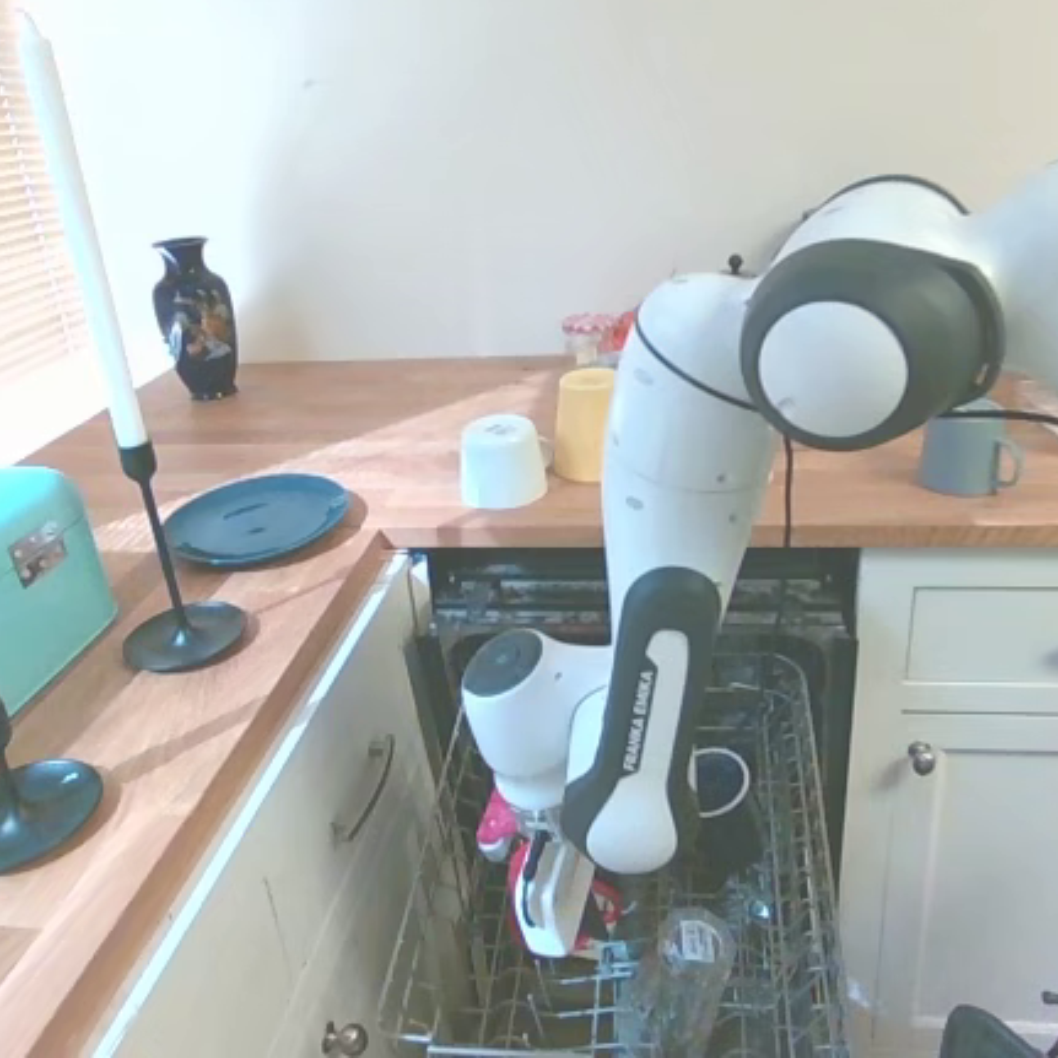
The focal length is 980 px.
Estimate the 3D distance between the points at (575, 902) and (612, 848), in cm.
18.4
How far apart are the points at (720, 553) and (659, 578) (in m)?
0.043
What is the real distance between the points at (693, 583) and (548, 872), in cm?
32.9
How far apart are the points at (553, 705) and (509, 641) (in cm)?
6.0
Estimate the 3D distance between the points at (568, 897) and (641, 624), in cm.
33.1
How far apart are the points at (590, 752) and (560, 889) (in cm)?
18.6
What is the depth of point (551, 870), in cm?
80.0
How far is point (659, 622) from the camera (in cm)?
62.2
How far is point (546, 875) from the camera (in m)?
0.796
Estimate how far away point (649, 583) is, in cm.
61.9
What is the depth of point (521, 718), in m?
0.742
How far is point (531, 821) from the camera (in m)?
0.800
